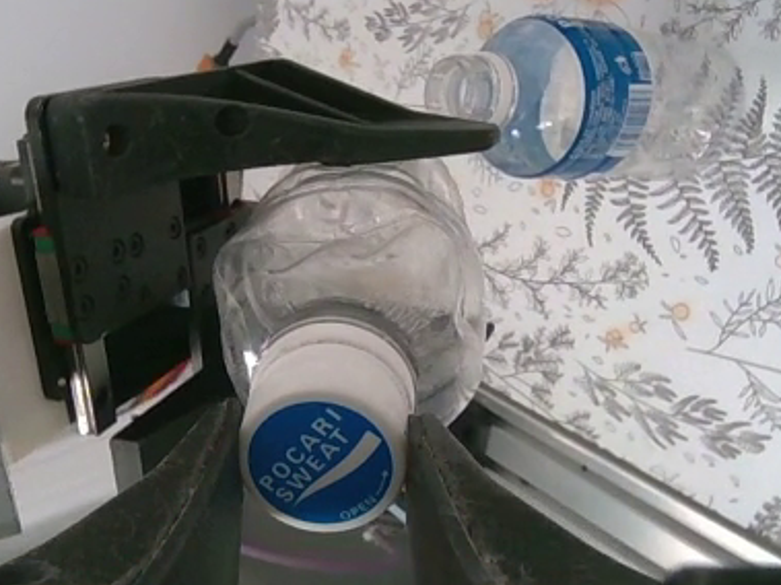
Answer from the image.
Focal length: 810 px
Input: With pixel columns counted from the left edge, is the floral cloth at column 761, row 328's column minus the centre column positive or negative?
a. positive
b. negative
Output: a
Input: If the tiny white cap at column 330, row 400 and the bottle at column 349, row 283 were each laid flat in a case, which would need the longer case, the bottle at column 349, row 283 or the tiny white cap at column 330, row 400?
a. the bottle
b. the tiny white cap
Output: a
